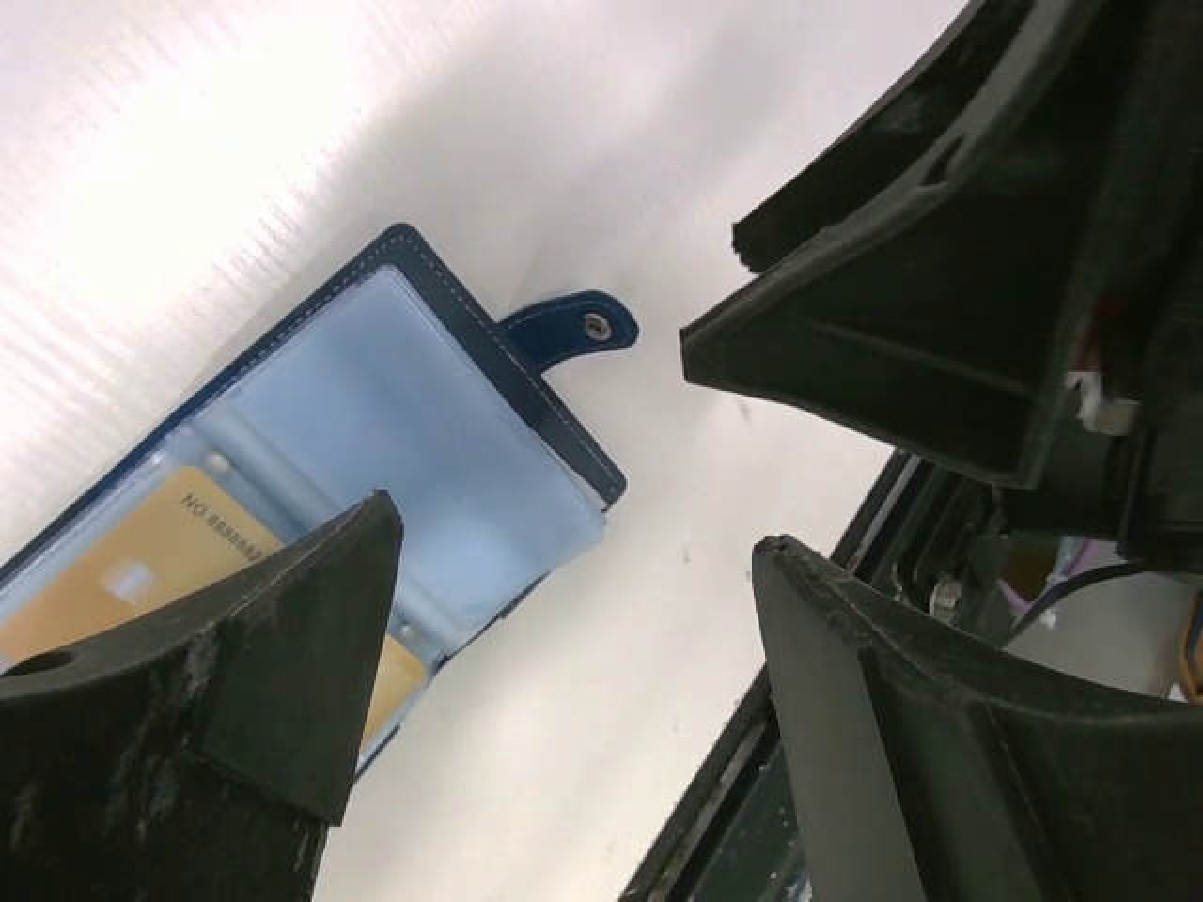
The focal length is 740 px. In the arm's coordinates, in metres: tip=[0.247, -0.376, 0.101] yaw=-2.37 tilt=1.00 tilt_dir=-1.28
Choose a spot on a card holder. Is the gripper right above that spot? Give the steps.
Card holder: at (390, 386)
Spot straight below the gripper: (439, 522)
Gap right in the picture ≈ -0.015 m
Gap up in the picture ≈ 0.037 m
Picture right, in the arm's axes = (cos(yaw), sin(yaw)) = (cos(-2.37), sin(-2.37)) = (-0.717, -0.697)
Picture up, in the arm's axes = (-sin(yaw), cos(yaw)) = (0.697, -0.717)
Move = gap right * picture right + gap up * picture up = -0.015 * (-0.717, -0.697) + 0.037 * (0.697, -0.717) = (0.037, -0.016) m
New position = tip + move = (0.247, -0.376) + (0.037, -0.016) = (0.284, -0.392) m
Distance to move = sqrt(0.037^2 + (-0.016)^2) = 0.040 m
Lined up (within 0.02 m)? 0.040 >= 0.02, so no
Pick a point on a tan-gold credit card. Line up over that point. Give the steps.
Tan-gold credit card: at (190, 536)
Spot straight below the gripper: (439, 522)
Gap right in the picture ≈ -0.061 m
Gap up in the picture ≈ 0.001 m
Picture right, in the arm's axes = (cos(yaw), sin(yaw)) = (cos(-2.37), sin(-2.37)) = (-0.717, -0.697)
Picture up, in the arm's axes = (-sin(yaw), cos(yaw)) = (0.697, -0.717)
Move = gap right * picture right + gap up * picture up = -0.061 * (-0.717, -0.697) + 0.001 * (0.697, -0.717) = (0.044, 0.042) m
New position = tip + move = (0.247, -0.376) + (0.044, 0.042) = (0.291, -0.334) m
Distance to move = sqrt(0.044^2 + 0.042^2) = 0.061 m
Lined up already (within 0.02 m)? 0.061 >= 0.02, so no
